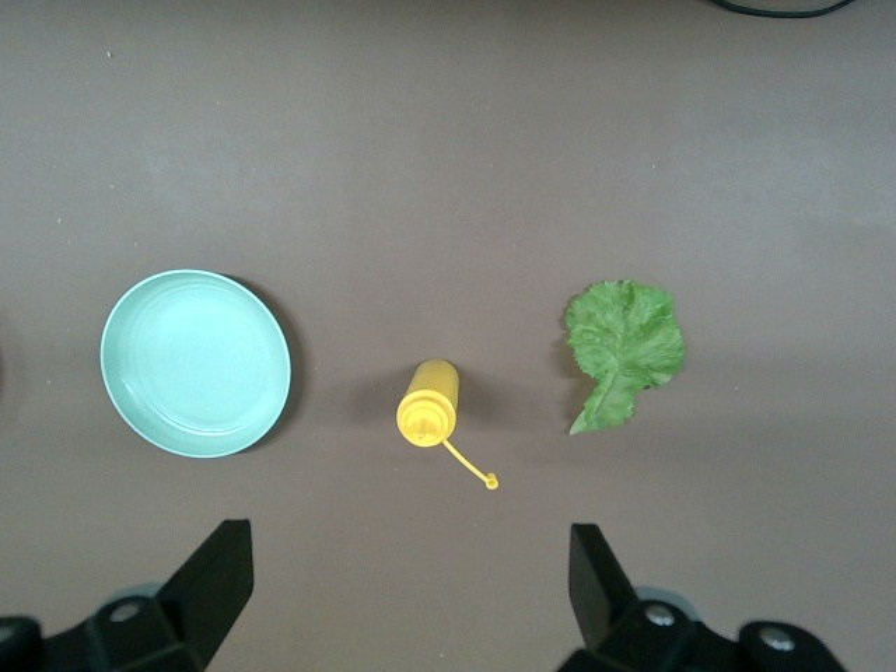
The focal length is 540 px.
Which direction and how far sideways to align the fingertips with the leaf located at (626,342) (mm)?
From here, 192 mm to the right.

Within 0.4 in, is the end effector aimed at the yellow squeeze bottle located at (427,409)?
no

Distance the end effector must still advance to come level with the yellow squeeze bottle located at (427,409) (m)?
Approx. 0.260 m.

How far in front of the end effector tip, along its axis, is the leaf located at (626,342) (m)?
0.387 m forward.

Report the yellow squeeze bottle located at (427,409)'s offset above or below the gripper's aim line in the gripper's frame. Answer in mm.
The gripper should go 26 mm down.

